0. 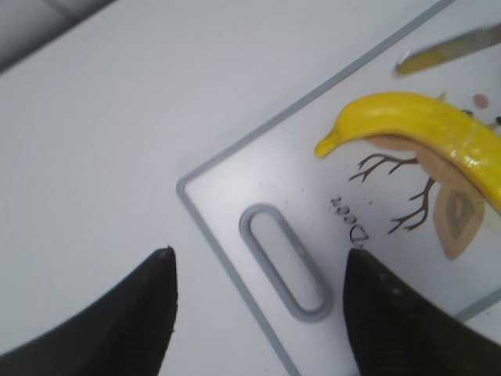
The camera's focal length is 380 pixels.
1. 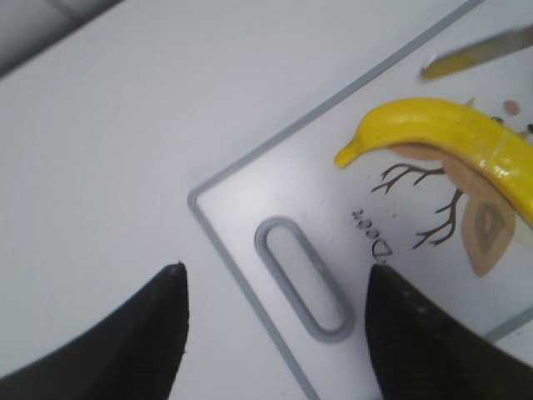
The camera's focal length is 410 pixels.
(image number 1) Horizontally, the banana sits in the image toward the right.
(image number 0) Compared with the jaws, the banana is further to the right in the image.
